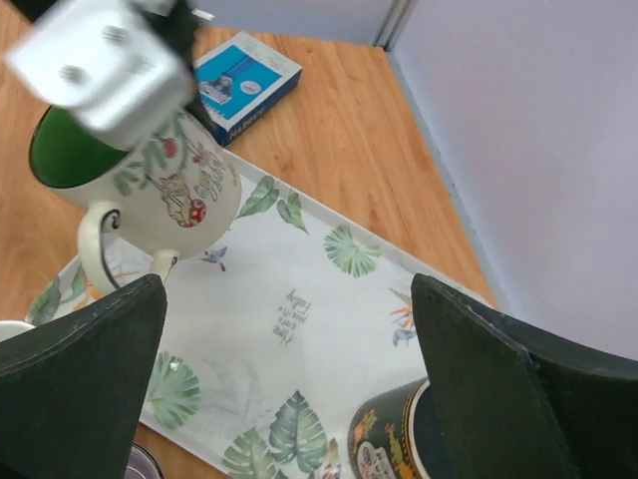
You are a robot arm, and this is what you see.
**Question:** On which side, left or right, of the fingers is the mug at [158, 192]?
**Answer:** Left

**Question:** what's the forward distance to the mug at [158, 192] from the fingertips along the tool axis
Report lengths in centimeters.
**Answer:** Approx. 10.9 centimeters

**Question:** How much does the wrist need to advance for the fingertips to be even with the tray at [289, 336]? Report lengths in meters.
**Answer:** Approx. 0.123 meters

